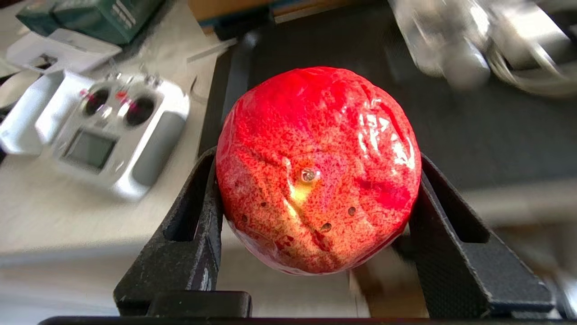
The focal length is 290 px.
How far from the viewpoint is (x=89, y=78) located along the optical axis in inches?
21.06

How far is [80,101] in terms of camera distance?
1.410 ft

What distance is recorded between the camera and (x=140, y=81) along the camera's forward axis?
1.324ft

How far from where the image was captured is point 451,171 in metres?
0.270

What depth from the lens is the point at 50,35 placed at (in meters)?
0.546

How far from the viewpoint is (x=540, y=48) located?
27.7 centimetres

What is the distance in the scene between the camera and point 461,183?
26.2cm
